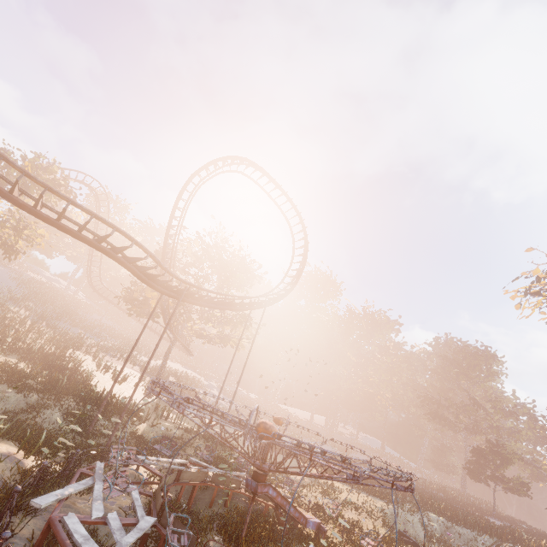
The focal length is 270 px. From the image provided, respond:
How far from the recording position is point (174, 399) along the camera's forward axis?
7.39 m

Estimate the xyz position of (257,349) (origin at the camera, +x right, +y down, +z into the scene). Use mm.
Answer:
(-4477, 21658, 77438)

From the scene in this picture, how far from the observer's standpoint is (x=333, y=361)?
64938mm

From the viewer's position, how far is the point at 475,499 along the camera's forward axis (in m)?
47.5

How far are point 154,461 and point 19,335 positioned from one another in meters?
21.3

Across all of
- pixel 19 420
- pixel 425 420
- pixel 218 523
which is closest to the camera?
pixel 218 523

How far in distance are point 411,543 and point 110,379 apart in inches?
1097

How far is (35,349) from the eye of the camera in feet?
77.7

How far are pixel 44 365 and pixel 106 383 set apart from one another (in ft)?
18.0

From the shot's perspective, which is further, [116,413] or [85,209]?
[116,413]

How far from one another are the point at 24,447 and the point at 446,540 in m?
28.9

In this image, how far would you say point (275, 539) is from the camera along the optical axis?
1023cm

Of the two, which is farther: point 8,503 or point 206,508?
point 206,508

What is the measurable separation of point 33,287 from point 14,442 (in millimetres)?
41577

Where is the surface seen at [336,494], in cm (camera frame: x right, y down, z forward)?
(432, 1520, 1881)

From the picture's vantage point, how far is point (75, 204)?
11.9m

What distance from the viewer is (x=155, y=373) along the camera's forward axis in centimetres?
3688

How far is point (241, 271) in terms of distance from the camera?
113 ft

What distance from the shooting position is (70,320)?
128 ft

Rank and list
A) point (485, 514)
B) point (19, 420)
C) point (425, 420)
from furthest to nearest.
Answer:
1. point (425, 420)
2. point (485, 514)
3. point (19, 420)

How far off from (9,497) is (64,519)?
2323 millimetres

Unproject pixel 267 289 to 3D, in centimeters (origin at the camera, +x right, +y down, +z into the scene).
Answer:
(-139, 395, 6838)
